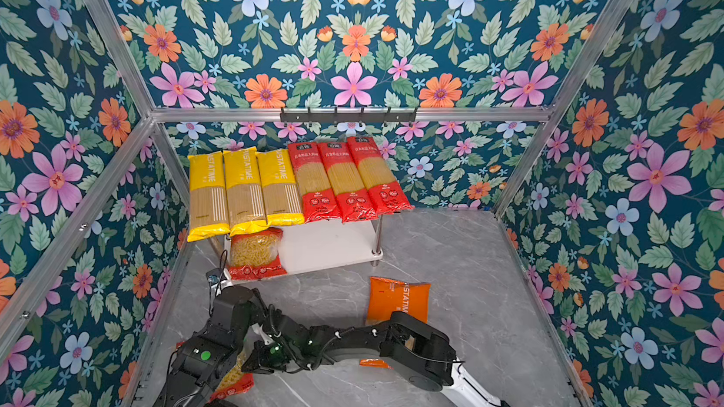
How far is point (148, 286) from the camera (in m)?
0.996
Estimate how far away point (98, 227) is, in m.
0.782
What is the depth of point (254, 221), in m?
0.709
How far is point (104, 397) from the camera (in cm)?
79.7
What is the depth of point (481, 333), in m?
0.928
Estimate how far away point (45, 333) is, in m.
0.641
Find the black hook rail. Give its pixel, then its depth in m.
(308, 117), 0.936 m
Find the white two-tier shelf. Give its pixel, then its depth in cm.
(306, 248), 102.4 cm
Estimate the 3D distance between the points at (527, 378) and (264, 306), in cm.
72.1
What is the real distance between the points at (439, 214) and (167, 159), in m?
0.984
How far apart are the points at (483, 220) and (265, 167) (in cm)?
84.7
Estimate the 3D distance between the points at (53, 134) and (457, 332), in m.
1.089
